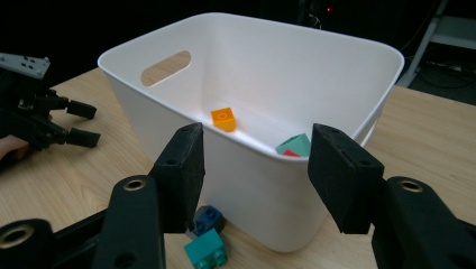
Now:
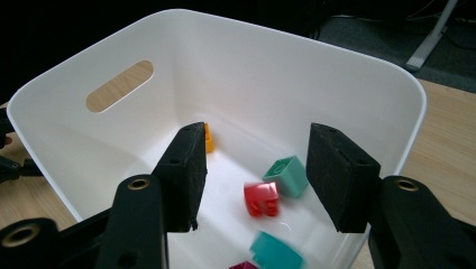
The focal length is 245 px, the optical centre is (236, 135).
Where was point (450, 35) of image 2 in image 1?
[423, 75]
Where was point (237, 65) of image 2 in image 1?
[260, 57]
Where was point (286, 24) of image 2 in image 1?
hidden
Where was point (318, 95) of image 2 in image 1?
[325, 75]
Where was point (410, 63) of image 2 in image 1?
hidden
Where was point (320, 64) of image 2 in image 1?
[328, 49]
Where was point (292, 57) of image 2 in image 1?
[307, 46]
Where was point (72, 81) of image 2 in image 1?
[135, 56]
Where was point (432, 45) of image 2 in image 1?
[409, 81]
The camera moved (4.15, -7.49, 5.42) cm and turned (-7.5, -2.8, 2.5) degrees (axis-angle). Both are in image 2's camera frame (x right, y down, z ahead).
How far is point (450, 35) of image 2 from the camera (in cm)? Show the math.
Match in image 1: (423, 75)
Lens distortion: small
Without the rotation = (423, 75) rotated by (7.5, 2.8, -2.5) degrees = (448, 27)
Shift in y = 27 - 35 = -8 px, too small to triangulate
Depth by eye: about 149.1 cm
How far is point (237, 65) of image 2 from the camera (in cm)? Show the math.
Match in image 1: (260, 57)
Lens distortion: small
Without the rotation = (260, 57) rotated by (7.5, 2.8, -2.5) degrees = (269, 18)
Shift in y = 18 - 65 = -47 px
Pixels from centre = 18 - 135 = -117 px
Depth = (focal length * move down - pixels from centre * move ahead) / shift = (245 * (-7.49) - (-117) * 5.42) / (-47) = (-1835.05 - (-634.14)) / (-47) = -1200.91 / (-47) = 25.6 cm
